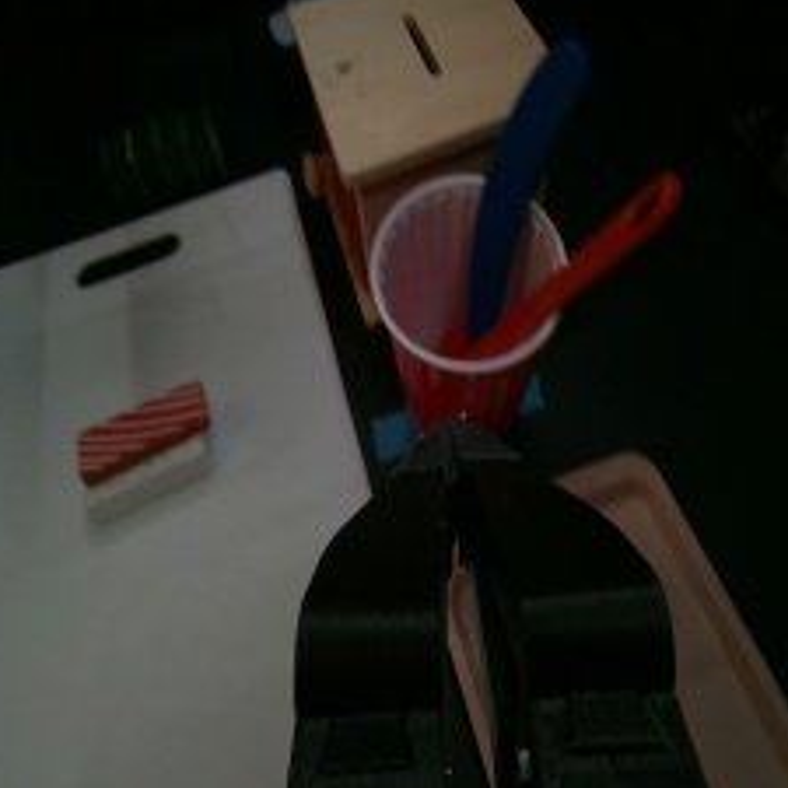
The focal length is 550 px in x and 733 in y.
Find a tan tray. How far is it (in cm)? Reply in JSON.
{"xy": [758, 761], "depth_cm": 27.6}
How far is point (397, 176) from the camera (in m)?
0.338
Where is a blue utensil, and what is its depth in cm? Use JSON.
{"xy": [523, 145], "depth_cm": 27.6}
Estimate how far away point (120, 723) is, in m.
0.288
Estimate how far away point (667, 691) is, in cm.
7.1
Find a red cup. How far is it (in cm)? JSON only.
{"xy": [418, 264], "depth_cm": 32.4}
